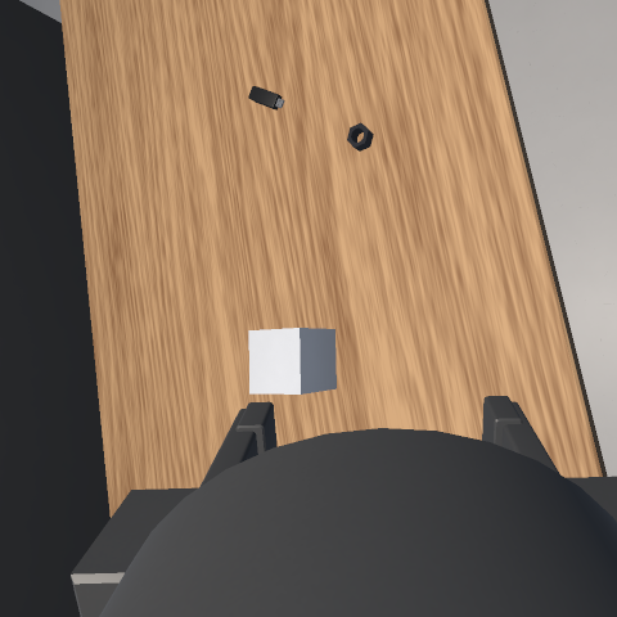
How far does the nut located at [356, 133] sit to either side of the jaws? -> Left by 15 mm.
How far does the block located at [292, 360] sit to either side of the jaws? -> Left by 66 mm.
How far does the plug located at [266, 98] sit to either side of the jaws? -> Left by 103 mm.
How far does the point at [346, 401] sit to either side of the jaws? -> Left by 25 mm.
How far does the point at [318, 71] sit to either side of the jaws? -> Left by 51 mm.
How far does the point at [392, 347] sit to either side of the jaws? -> Right by 15 mm.
